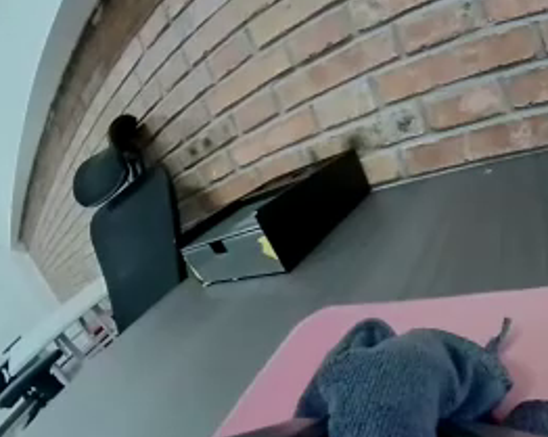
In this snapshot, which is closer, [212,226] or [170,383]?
[170,383]

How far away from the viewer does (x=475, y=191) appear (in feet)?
1.014

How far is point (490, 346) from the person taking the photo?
4.67 inches

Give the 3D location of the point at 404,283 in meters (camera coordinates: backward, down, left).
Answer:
(-0.221, 0.049, -0.098)

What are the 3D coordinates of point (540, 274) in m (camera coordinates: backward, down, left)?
(-0.143, 0.032, -0.161)

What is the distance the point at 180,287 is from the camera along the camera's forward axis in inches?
22.23

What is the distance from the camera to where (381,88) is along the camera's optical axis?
0.453m

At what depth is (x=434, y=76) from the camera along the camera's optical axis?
39.4cm

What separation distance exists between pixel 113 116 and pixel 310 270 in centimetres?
88.9

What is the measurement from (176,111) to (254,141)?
24.2 cm

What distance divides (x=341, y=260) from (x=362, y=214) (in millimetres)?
134

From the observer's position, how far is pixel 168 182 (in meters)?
0.714

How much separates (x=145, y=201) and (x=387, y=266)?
677mm

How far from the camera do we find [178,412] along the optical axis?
0.223 metres

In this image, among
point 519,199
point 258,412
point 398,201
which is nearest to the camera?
point 258,412

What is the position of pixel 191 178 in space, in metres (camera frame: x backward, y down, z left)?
(-0.842, -0.101, 0.211)

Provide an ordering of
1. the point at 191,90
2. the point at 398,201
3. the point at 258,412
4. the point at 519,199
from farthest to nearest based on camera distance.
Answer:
1. the point at 191,90
2. the point at 398,201
3. the point at 519,199
4. the point at 258,412

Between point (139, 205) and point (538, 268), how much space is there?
2.754ft

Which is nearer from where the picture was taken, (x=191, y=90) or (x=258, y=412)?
(x=258, y=412)

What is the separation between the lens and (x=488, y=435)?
0.196 ft

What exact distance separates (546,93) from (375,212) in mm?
290

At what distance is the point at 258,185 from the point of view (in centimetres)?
70.3

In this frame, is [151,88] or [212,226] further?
[151,88]
